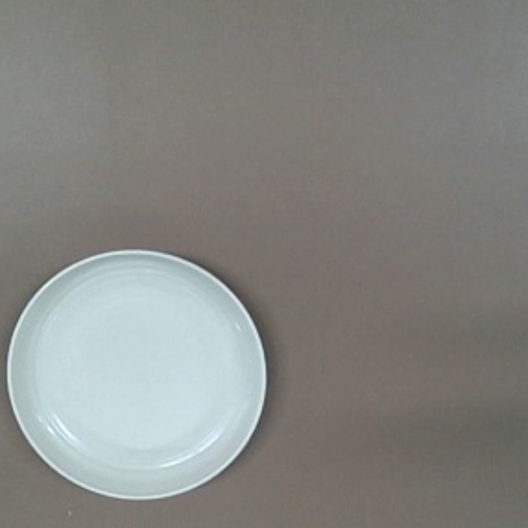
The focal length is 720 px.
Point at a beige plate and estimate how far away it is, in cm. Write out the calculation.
Position in the image: (139, 373)
Endpoints: (6, 374), (266, 374)
Apparent span = 266 − 6 = 260 px
Physical span ≈ 20.0 cm
Depth = focal length × physical span / apparent span = 720 × 20.0 / 260 = 55.4 cm
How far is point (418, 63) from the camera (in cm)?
52.2
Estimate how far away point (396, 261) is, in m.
0.551
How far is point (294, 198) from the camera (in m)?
0.543
